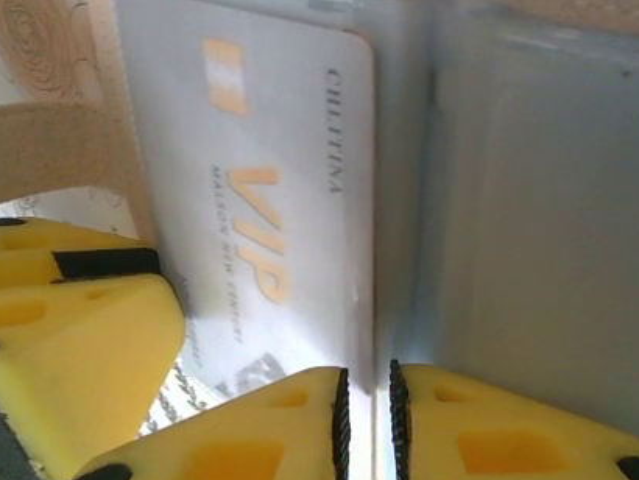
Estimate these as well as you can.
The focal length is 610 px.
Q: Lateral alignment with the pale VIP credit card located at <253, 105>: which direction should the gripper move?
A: left
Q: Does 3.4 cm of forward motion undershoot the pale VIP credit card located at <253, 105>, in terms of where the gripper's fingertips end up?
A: no
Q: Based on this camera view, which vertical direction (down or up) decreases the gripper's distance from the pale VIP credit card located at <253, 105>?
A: up
